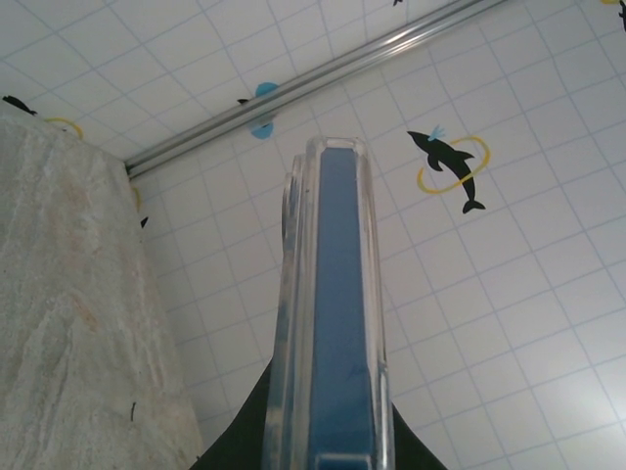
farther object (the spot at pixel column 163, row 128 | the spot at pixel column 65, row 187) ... the spot at pixel column 163, row 128
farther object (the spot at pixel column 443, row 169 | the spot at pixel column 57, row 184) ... the spot at pixel column 443, row 169
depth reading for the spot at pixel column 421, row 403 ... 0.63 meters
